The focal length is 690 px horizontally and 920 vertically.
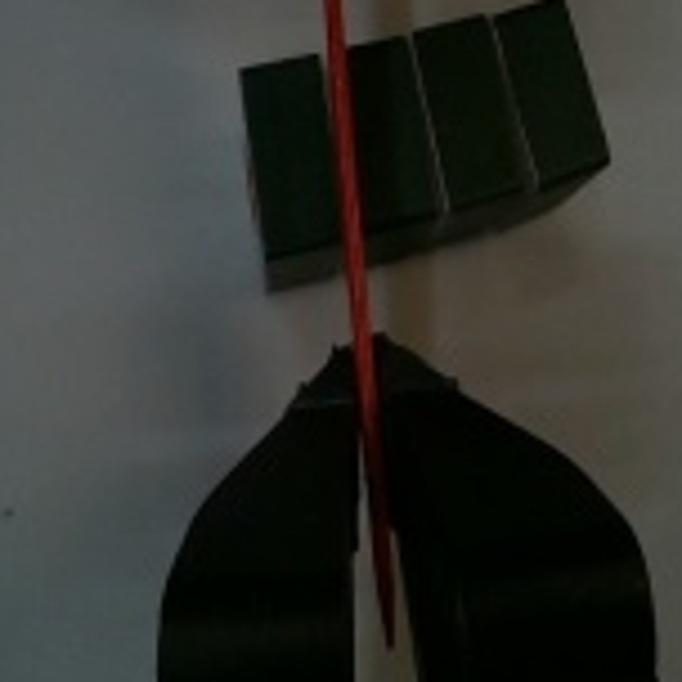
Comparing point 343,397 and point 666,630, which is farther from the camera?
point 666,630

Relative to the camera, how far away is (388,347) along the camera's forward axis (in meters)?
0.130

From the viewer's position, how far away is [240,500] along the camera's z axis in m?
0.087

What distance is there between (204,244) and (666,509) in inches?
5.39

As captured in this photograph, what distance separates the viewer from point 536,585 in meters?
0.073

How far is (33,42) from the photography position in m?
0.191

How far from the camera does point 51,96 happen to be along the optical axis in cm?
19.0

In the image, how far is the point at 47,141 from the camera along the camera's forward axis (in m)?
0.189

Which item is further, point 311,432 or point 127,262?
point 127,262

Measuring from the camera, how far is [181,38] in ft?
0.631

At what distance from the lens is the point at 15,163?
18.8cm

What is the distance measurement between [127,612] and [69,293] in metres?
0.063

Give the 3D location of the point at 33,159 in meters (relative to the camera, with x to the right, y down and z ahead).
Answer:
(-0.084, -0.037, 0.188)

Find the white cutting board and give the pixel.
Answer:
(96, 365)

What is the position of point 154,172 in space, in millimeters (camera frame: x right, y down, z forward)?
(-51, -35, 189)

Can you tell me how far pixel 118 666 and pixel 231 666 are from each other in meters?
0.118

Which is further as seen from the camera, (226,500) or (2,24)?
(2,24)
